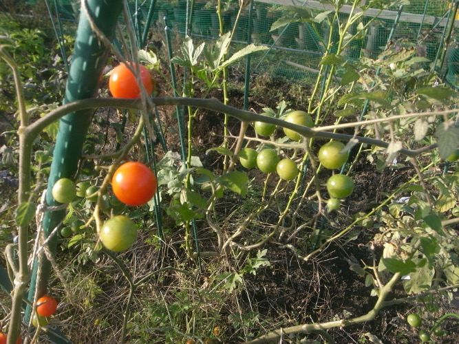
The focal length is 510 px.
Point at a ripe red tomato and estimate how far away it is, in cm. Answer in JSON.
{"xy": [134, 184], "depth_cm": 31.5}
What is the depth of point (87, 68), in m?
0.32
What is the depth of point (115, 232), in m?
0.32
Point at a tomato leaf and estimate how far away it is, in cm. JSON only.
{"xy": [399, 265], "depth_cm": 42.6}
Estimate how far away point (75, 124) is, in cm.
34.1
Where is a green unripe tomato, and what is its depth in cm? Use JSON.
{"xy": [118, 233], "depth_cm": 31.8}
